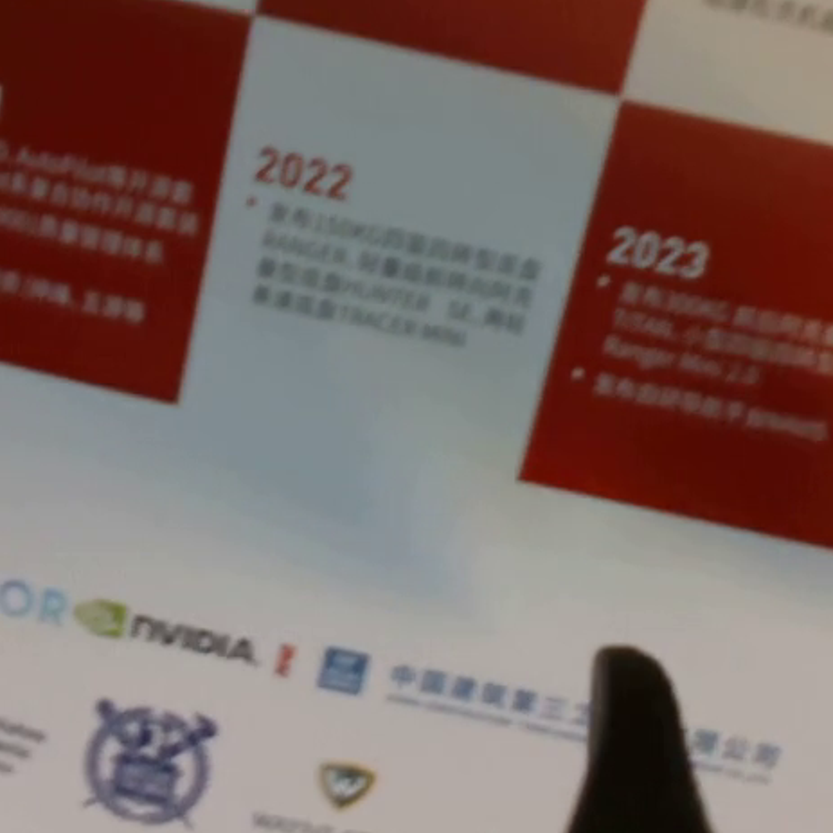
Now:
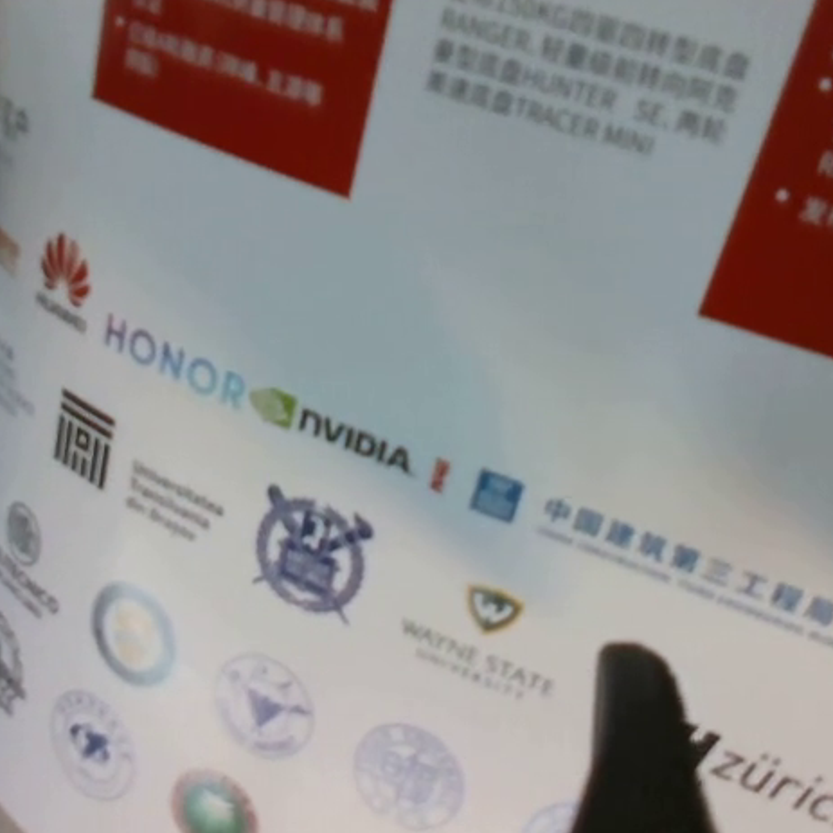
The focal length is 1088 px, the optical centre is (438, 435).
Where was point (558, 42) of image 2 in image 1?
[374, 256]
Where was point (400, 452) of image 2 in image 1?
[242, 643]
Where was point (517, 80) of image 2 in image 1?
[338, 290]
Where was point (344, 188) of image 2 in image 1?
[172, 396]
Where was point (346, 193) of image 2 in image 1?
[174, 401]
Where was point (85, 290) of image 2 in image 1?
out of view
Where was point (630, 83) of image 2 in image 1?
[441, 288]
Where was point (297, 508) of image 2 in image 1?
[132, 718]
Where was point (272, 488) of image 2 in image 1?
[102, 702]
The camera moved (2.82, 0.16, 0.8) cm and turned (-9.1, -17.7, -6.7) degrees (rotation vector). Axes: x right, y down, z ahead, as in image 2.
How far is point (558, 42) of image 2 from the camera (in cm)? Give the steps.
In image 1: (374, 256)
Lens distortion: small
Corrected for the turn = (374, 256) rotated by (9.1, 17.7, 6.7) degrees = (755, 76)
Shift in x = 755 - 558 = 197 px
Pixels from centre = 755 - 438 = 317 px
Depth = (focal length * move right - pixels from centre * move ahead) / shift = (1088 * 2.82 - 317 * 0.8) / 197 = (3068.16 - 253.6) / 197 = 2814.56 / 197 = 14.3 cm
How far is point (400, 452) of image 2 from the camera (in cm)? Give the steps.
In image 1: (242, 643)
Lens distortion: small
Corrected for the turn = (242, 643) rotated by (9.1, 17.7, 6.7) degrees = (569, 462)
Shift in x = 569 - 400 = 169 px
Pixels from centre = 569 - 438 = 131 px
Depth = (focal length * move right - pixels from centre * move ahead) / shift = (1088 * 2.82 - 131 * 0.8) / 169 = (3068.16 - 104.8) / 169 = 2963.36 / 169 = 17.5 cm
